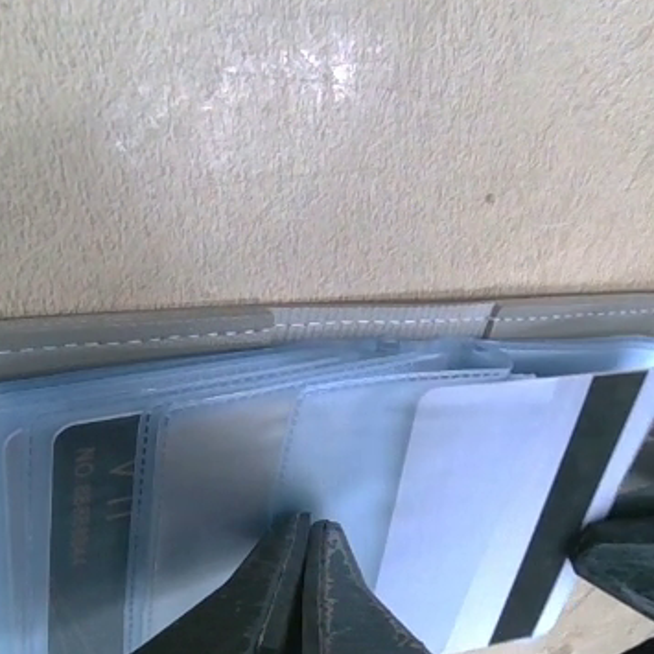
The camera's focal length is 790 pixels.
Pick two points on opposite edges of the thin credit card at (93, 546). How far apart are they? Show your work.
Real size ≈ 1.3 cm
Edges: (50, 544), (127, 549)
Apparent size = √((127 − 50)² + (549 − 544)²) = 77 px
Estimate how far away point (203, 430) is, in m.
0.128
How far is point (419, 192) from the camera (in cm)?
12.7
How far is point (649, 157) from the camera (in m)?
0.145
